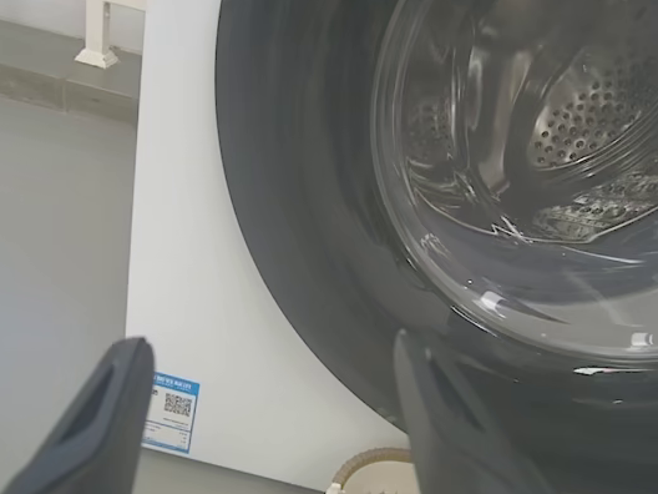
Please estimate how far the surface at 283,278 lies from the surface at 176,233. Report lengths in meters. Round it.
about 0.09 m
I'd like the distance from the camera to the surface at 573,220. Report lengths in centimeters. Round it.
about 48 cm
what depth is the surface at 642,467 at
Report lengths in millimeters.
about 451 mm
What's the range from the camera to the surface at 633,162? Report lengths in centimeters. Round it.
about 45 cm
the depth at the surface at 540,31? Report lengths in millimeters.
about 406 mm
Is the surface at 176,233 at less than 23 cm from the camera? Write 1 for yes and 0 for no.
0
